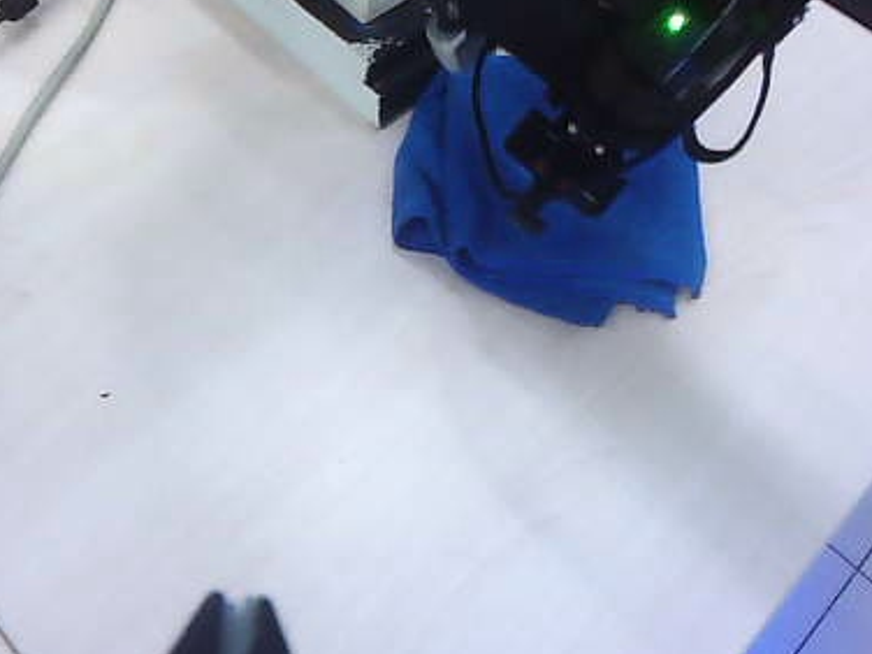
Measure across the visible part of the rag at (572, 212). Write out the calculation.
Real span ~ 18.6 cm
Edge pixels: (408, 128), (703, 279)
Apparent span = sqrt((703 - 408)**2 + (279 - 128)**2) = 331 px
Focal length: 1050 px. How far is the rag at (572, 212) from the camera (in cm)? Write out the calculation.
Depth = focal length * real span / apparent span = 1050 * 18.6 / 331 = 59.0 cm
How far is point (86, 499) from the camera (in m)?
0.499
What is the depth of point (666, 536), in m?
0.505
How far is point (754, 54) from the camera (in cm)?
41.4
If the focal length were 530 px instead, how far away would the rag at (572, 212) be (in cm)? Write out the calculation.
Depth = focal length * real span / apparent span = 530 * 18.6 / 331 = 29.8 cm
